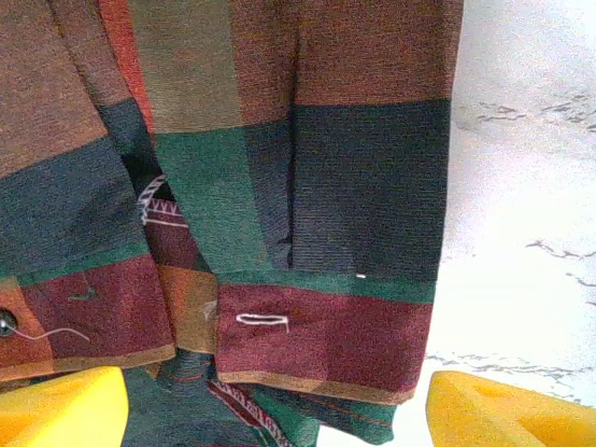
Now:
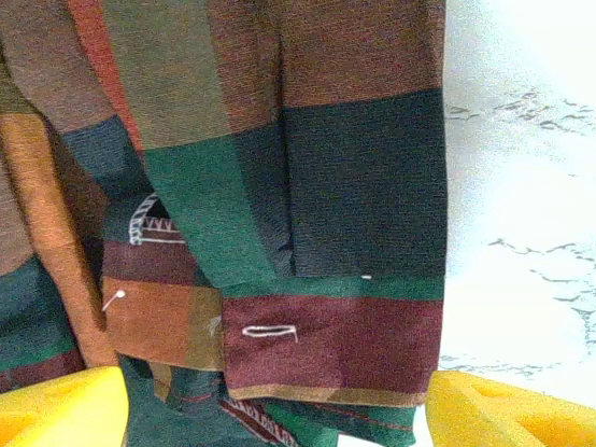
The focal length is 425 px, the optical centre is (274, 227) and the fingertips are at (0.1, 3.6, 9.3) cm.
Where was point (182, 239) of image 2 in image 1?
[185, 223]
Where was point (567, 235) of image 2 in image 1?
out of view
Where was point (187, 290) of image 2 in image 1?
[186, 273]
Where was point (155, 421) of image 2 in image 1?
[143, 397]
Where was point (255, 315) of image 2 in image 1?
[249, 303]
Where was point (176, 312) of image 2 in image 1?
[173, 293]
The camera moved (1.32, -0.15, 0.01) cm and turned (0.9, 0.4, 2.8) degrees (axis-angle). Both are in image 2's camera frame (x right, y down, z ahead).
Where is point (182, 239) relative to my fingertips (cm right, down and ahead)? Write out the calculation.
Same point in image 1: (185, 223)
Lens distortion: small
Without the rotation = (185, 223) rotated by (-0.9, -0.4, -2.8) degrees = (182, 234)
Shift in y = 234 - 239 = -5 px, too small to triangulate
Depth by eye: about 15.3 cm
Right of the camera = (x - centre x) * depth / focal length = (182 - 274) * 15.3 / 425 = -3.3 cm
Down from the camera = (y - centre y) * depth / focal length = (239 - 227) * 15.3 / 425 = 0.4 cm
From the fingertips = (right, down, depth) - fingertips = (-3.3, 0.4, 15.3) - (0.1, 3.6, 9.3) = (-3.4, -3.2, 6.0) cm
Would the fingertips close on that exact spot? no
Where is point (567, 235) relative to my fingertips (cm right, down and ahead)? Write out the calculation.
Same point in image 1: out of view, so can't triangulate
Depth by eye: about 14.7 cm
Right of the camera: about 10.3 cm
Down from the camera: about 0.3 cm
From the fingertips = (right, down, depth) - fingertips = (10.3, 0.3, 14.7) - (0.1, 3.6, 9.3) = (10.2, -3.3, 5.4) cm
Would the fingertips close on that exact spot? no
